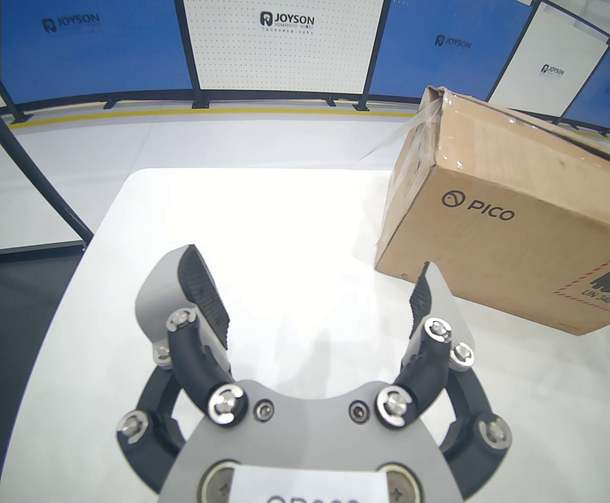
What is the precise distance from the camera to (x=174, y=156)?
140.7 centimetres

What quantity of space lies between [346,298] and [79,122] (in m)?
2.377

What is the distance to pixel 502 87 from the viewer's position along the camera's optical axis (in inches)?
87.22

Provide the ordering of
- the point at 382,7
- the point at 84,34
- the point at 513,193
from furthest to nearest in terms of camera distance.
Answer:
the point at 382,7 > the point at 84,34 > the point at 513,193

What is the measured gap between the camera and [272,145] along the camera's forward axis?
5.272ft

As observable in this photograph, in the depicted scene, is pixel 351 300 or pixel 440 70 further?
pixel 440 70

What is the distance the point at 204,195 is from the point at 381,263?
0.296m

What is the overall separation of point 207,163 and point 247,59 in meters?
1.015

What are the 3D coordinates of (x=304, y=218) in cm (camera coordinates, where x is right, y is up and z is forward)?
(-1.0, 5.2, 35.9)

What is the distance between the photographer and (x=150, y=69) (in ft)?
5.242

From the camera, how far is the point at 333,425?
0.060 m

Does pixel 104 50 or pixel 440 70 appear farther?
pixel 440 70

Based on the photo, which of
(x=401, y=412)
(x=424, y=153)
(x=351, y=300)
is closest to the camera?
(x=401, y=412)

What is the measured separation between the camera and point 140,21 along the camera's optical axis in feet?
4.471

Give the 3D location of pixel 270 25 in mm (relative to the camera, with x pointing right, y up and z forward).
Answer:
(-305, 1668, 1581)

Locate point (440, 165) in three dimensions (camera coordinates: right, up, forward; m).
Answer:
(0.100, 0.066, 0.174)

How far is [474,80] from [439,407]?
121.19 inches

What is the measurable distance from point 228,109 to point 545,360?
7.550ft

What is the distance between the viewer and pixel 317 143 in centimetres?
170.2

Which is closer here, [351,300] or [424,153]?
[424,153]

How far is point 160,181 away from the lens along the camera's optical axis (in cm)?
37.8

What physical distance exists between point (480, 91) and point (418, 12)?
43.86 inches

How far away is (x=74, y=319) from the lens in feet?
0.765
